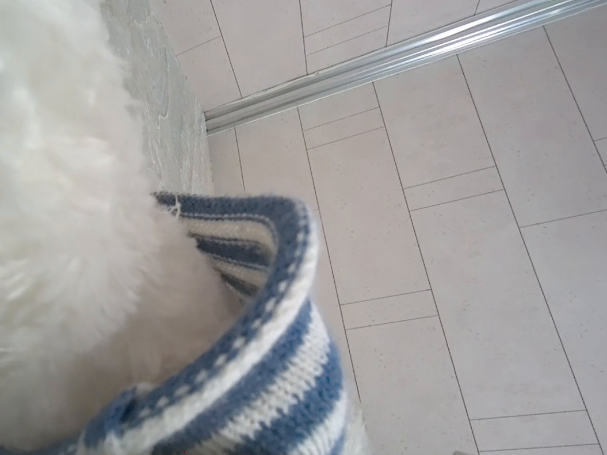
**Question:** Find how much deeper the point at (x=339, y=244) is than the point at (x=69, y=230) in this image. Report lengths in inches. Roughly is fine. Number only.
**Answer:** 25

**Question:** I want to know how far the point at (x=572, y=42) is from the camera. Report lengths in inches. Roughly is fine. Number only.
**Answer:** 30

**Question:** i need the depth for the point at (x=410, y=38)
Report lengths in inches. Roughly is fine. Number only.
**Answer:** 30

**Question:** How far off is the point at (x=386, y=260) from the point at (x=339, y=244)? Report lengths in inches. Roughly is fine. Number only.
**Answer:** 3

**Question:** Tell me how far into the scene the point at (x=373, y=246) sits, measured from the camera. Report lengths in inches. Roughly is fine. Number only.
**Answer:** 27

